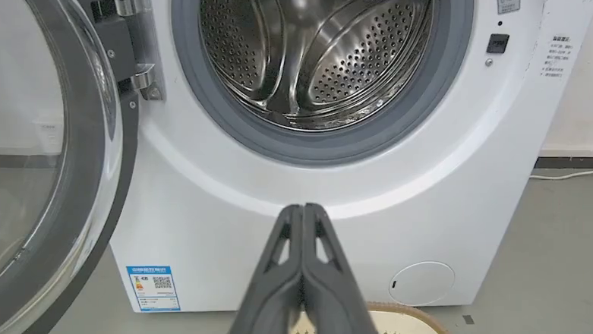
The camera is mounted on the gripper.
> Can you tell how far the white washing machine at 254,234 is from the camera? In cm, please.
53.9 cm.
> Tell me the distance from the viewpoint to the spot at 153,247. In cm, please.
54.7 cm.
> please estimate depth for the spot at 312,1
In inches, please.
29.3 in.
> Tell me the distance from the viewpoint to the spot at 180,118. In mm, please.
470 mm.
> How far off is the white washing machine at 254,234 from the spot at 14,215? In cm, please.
29.2 cm.
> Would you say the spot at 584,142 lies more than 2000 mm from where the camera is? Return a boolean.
False
